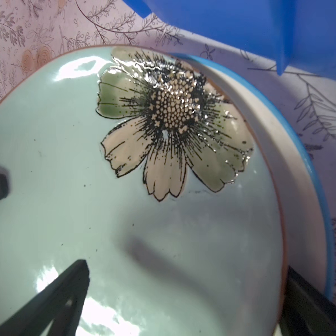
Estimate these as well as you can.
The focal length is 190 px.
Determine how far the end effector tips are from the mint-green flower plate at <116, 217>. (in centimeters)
Distance is 5.2 centimeters.
